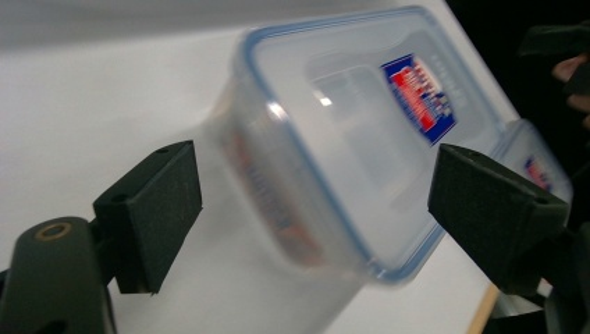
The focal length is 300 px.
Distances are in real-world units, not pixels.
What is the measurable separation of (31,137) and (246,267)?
0.372 ft

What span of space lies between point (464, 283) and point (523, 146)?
143 millimetres

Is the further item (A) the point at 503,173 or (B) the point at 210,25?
(B) the point at 210,25

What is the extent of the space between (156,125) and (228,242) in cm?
7.3

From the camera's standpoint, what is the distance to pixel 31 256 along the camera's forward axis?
5.8 cm

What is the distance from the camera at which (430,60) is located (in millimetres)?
204

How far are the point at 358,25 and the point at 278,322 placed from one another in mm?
168

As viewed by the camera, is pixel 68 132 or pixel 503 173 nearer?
pixel 503 173

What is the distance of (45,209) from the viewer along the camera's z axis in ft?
0.399

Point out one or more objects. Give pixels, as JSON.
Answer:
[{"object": "container", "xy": [362, 132]}]

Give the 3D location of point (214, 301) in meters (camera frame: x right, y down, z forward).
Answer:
(-0.038, 0.064, 0.143)

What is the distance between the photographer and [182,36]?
0.621ft

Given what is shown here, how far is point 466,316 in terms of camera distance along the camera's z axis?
23.9 centimetres

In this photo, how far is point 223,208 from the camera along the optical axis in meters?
0.163

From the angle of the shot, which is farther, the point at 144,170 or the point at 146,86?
the point at 146,86

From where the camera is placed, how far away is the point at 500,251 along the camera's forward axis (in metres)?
0.076

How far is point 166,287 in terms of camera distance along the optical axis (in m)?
0.135

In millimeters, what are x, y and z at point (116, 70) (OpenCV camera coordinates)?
(-95, -51, 159)
